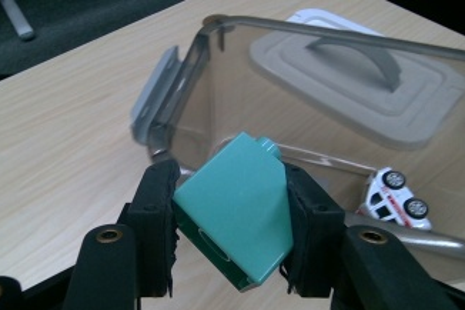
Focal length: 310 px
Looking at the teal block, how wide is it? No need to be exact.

0.03 m

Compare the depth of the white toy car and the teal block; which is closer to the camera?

the teal block

